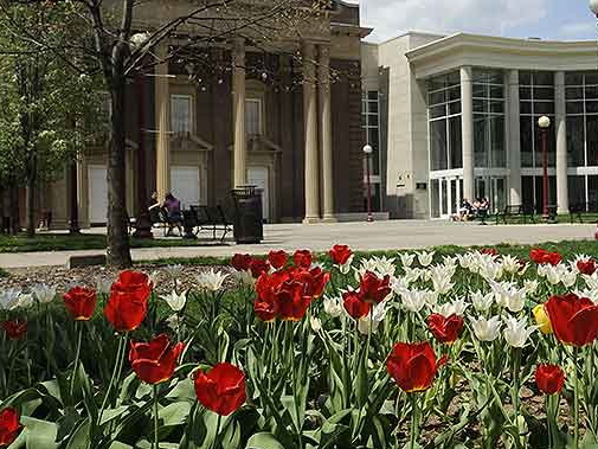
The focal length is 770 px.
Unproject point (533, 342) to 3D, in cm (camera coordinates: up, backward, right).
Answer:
(-57, -369, 113)

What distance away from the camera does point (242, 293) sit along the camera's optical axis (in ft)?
18.7

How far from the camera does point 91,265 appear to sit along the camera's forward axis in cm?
1220

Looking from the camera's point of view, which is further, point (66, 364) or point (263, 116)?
point (263, 116)

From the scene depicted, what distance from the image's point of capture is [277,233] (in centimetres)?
2827

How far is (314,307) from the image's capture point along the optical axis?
4.35 meters

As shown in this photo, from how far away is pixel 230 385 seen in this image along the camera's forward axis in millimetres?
1940

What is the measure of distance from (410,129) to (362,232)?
84.5ft

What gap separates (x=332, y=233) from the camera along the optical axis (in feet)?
87.1

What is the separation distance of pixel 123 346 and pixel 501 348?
61.0 inches

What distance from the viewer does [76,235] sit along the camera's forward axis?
1078 inches

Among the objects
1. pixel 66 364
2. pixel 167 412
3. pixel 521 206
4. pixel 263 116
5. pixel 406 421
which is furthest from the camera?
pixel 263 116

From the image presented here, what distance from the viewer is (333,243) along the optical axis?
63.2ft

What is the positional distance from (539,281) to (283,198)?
143 ft

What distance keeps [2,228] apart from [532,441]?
108ft

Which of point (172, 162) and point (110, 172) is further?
point (172, 162)

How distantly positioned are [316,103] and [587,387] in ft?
147

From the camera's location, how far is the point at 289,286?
9.38ft

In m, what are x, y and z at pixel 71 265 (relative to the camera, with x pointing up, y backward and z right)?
(-0.63, -12.16, -3.49)

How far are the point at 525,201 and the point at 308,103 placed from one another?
50.9ft

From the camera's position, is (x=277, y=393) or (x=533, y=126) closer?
(x=277, y=393)

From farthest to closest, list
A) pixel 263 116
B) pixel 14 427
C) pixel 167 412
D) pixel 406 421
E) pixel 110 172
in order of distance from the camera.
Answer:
pixel 263 116 → pixel 110 172 → pixel 406 421 → pixel 167 412 → pixel 14 427

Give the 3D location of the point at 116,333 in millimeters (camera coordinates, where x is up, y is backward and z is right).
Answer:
(-528, -3841, -883)
